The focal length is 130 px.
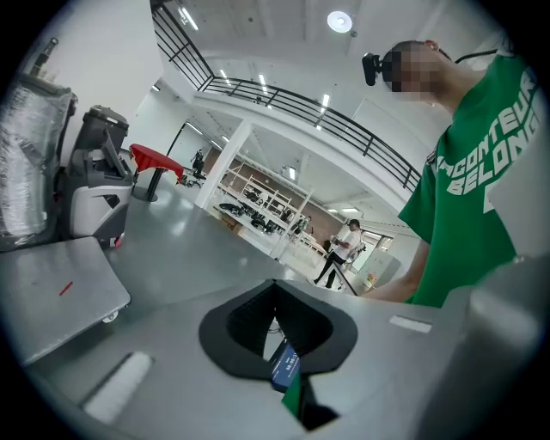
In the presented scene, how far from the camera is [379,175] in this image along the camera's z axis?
7.089ft

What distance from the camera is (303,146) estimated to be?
2443 millimetres

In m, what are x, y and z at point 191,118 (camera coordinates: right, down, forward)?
(-3.658, -4.465, 4.337)

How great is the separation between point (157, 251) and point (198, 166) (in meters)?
5.63

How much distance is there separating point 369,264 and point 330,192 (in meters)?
3.08

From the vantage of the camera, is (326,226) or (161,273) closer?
(161,273)

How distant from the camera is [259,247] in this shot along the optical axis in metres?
3.17

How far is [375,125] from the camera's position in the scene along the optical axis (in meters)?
2.46

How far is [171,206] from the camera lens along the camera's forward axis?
2.16m

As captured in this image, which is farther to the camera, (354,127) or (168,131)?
(168,131)

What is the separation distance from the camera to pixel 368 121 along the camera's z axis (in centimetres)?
249.0

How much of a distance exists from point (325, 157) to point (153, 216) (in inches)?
124.91

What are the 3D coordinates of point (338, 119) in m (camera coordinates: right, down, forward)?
(1.596, -2.488, 2.584)

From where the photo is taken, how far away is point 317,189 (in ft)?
18.64

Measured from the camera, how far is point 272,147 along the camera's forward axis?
4.20 m

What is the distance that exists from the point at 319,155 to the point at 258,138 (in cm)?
268.2

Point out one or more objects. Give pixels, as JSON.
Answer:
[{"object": "person", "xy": [336, 253]}]

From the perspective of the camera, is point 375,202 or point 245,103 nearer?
point 245,103
